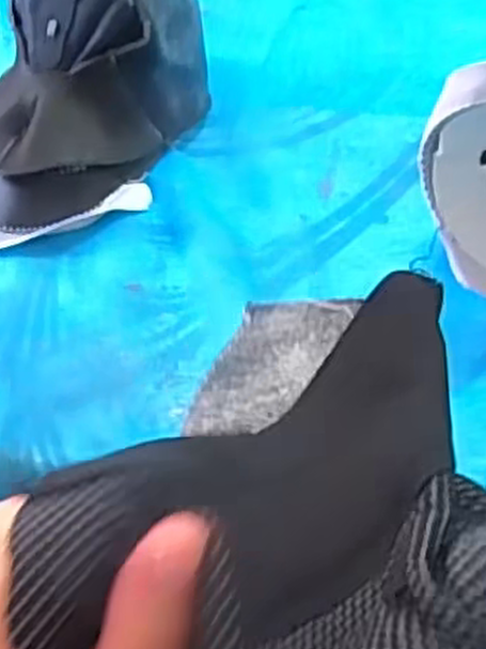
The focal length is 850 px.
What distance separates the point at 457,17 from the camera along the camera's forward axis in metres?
0.86

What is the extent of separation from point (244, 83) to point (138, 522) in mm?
670

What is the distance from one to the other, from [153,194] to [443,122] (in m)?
0.24

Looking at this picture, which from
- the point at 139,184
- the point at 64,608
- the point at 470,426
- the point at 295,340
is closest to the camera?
the point at 64,608

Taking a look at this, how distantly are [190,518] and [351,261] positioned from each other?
49.0cm

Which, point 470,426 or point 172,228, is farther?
point 172,228

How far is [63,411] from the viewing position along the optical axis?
1.809 ft

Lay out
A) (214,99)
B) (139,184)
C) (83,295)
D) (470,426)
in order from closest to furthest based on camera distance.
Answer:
(470,426)
(83,295)
(139,184)
(214,99)

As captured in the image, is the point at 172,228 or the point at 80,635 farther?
the point at 172,228

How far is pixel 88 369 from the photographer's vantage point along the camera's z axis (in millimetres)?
575

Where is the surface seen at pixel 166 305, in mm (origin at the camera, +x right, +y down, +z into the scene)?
(-56, -14, 611)

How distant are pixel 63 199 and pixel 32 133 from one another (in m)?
0.06

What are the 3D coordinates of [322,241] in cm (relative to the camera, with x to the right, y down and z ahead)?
(6.0, -6.4, 66.7)

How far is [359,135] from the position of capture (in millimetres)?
751

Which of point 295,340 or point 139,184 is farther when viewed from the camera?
point 139,184

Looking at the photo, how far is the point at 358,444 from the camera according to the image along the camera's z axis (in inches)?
9.61

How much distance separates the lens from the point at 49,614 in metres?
0.18

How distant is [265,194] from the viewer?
2.289ft

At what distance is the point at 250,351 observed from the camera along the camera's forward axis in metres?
0.33

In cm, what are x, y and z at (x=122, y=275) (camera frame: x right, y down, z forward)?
(-9.1, -3.7, 63.4)

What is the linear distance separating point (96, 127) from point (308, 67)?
246mm

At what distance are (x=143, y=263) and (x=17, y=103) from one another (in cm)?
17.1

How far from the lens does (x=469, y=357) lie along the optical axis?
58.3 cm
